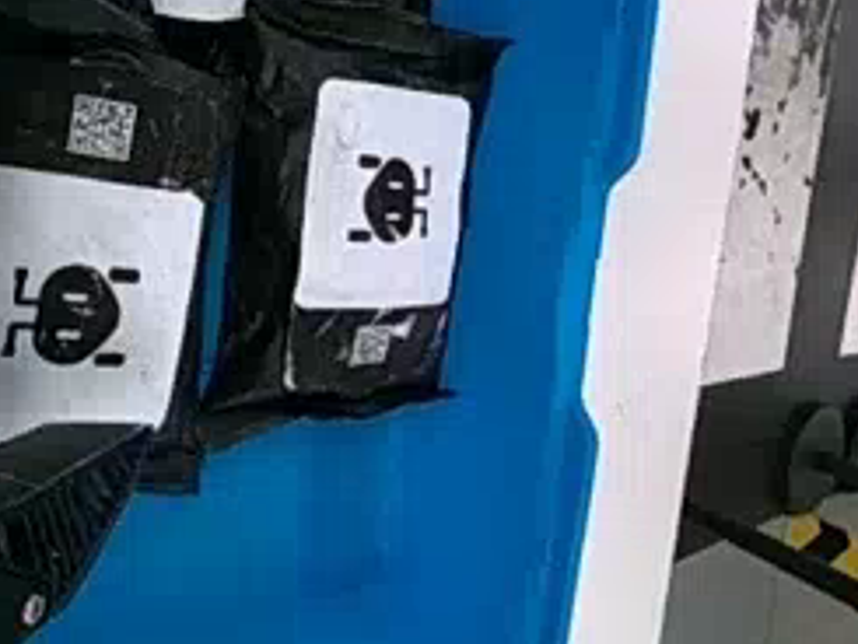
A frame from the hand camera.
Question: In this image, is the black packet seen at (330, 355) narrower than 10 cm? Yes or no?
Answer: Yes.

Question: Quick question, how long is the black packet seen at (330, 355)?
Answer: 12.3 cm.

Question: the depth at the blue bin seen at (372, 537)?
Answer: 28.6 cm.

